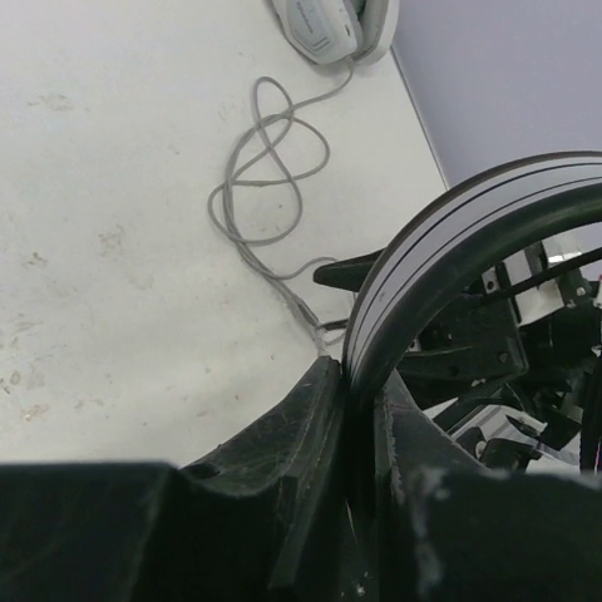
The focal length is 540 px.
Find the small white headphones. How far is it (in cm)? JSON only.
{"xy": [339, 30], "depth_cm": 67.7}
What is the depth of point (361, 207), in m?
0.748
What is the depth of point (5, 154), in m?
0.485
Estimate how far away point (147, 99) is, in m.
0.581
